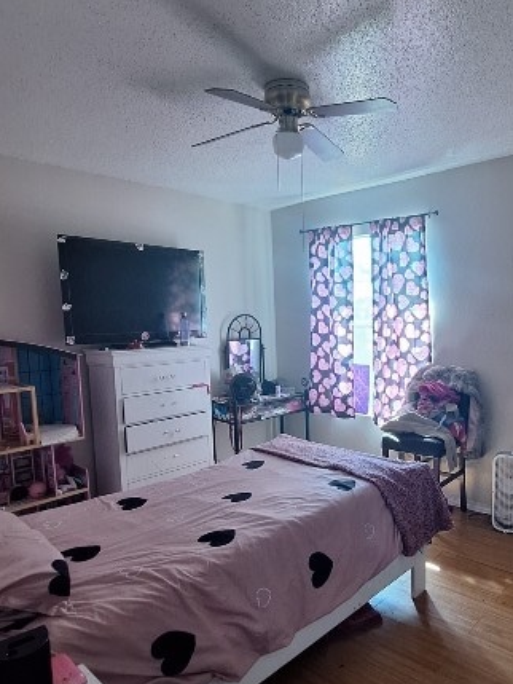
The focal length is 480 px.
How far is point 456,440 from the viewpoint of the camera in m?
3.15

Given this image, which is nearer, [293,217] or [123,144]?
[123,144]

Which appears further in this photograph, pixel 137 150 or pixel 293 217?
pixel 293 217

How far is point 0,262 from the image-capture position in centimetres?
341

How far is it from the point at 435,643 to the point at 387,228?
2902mm

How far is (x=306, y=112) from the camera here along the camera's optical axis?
2.22 meters

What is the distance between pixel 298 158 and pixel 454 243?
1293mm

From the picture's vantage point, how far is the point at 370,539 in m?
2.05

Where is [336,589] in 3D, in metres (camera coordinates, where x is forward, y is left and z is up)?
(1.88, -0.34, -1.01)

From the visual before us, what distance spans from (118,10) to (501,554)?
3.29 m

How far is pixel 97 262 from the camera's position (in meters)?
3.61

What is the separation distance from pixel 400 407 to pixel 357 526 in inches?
65.0

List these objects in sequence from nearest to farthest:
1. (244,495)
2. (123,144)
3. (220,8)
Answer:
(220,8) → (244,495) → (123,144)

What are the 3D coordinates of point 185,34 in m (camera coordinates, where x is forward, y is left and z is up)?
(1.98, 0.24, 1.16)

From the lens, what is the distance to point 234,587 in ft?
5.32

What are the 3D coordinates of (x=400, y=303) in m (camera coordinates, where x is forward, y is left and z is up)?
(3.79, -1.19, 0.30)

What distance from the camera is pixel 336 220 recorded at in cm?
429

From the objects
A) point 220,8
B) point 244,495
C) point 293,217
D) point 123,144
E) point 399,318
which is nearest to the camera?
point 220,8

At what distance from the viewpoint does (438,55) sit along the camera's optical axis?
2018 mm

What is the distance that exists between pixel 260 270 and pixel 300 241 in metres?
0.50

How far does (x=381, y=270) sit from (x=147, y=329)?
190 cm

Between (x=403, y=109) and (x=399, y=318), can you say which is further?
(x=399, y=318)

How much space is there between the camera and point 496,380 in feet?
10.8
